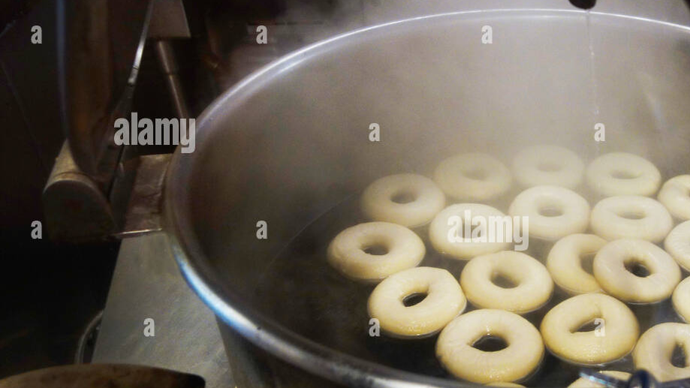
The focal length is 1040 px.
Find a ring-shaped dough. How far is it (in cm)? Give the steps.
Position in the image: (490, 360)
Edge pixels: (436, 346), (545, 350)
Size in pixels = √((545 − 436)² + (350 − 346)²) = 109 px
Physical size ≈ 10.5 cm
Distance = focal length × physical size ÷ size in pixels = 1040 × 10.5 ÷ 109 = 100.2 cm
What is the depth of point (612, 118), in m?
1.307
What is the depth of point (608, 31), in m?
1.165
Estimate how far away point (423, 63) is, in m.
1.186
